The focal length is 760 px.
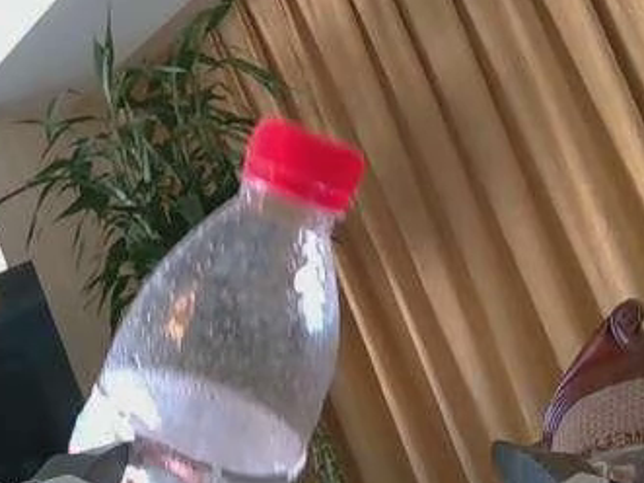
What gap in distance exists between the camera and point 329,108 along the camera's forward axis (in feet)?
8.759

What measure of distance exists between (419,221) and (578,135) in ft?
1.882

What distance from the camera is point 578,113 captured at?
7.202ft

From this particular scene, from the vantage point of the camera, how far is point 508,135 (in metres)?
2.328

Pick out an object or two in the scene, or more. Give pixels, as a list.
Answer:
- bottle (224, 372)

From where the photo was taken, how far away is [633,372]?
164.5 centimetres

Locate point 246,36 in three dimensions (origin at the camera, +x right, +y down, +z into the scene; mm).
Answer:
(-281, -751, 2817)

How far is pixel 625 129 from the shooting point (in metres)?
2.118

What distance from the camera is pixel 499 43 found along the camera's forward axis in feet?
7.538

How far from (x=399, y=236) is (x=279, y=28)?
862 millimetres

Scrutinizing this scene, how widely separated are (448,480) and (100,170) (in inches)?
60.41

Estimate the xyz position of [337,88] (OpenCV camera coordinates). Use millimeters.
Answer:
(50, -520, 2639)

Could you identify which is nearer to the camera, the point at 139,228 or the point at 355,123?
the point at 139,228

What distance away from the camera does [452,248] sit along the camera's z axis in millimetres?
2492

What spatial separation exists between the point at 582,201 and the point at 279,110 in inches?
40.56

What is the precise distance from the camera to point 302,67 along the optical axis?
2703 mm

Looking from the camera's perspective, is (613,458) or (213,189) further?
(213,189)

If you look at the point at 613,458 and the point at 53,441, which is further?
the point at 53,441
